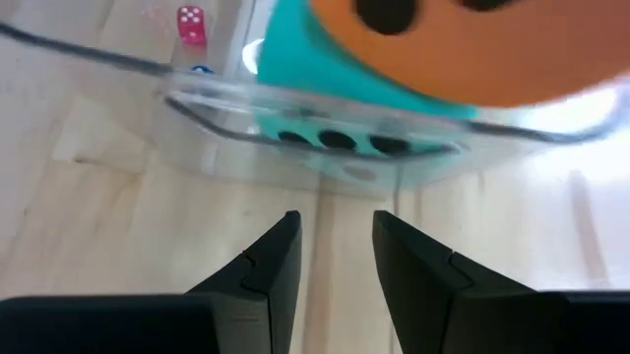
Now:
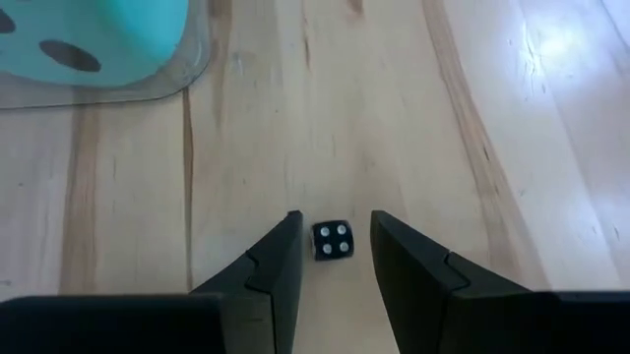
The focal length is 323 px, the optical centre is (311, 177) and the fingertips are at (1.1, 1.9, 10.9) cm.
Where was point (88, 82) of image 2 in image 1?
[331, 171]
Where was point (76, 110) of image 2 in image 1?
[318, 194]
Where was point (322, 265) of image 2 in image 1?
out of view
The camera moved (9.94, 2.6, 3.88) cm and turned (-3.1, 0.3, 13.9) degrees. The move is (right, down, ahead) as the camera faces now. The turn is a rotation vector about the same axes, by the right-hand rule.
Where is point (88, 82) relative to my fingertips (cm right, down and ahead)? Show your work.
Same point in image 1: (331, 171)
Lens distortion: small
With the camera's turn undone = (331, 171) rotated by (3.1, -0.3, -13.9) degrees = (325, 149)
Shift in x = 325 − 88 = 237 px
Pixels from centre = 325 − 311 = 14 px
Depth = (focal length × move right − pixels from centre × move ahead) ÷ shift = (323 × 9.94 − 14 × 3.88) ÷ 237 = (3210.62 − 54.32) ÷ 237 = 3156.3 ÷ 237 = 13.3 cm
Right of the camera = (x − centre x) × depth ÷ focal length = (88 − 311) × 13.3 ÷ 323 = -9.2 cm
Down from the camera = (y − centre y) × depth ÷ focal length = (82 − 177) × 13.3 ÷ 323 = -3.9 cm
From the fingertips = (right, down, depth) − fingertips = (-9.2, -3.9, 13.3) − (1.1, 1.9, 10.9) = (-10.3, -5.8, 2.4) cm
Would closing now pinch that exact spot? no
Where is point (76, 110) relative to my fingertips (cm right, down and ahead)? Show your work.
Same point in image 1: (318, 194)
Lens distortion: small
With the camera's turn undone = (318, 194) rotated by (3.1, -0.3, -13.9) degrees = (318, 175)
Shift in x = 318 − 76 = 242 px
Pixels from centre = 318 − 311 = 7 px
Depth = (focal length × move right − pixels from centre × move ahead) ÷ shift = (323 × 9.94 − 7 × 3.88) ÷ 242 = (3210.62 − 27.16) ÷ 242 = 3183.46 ÷ 242 = 13.2 cm
Right of the camera ≈ -9.8 cm
Down from the camera ≈ -2.8 cm
From the fingertips = (right, down, depth) − fingertips = (-9.8, -2.8, 13.2) − (1.1, 1.9, 10.9) = (-10.9, -4.7, 2.3) cm
Would closing now pinch that exact spot? no
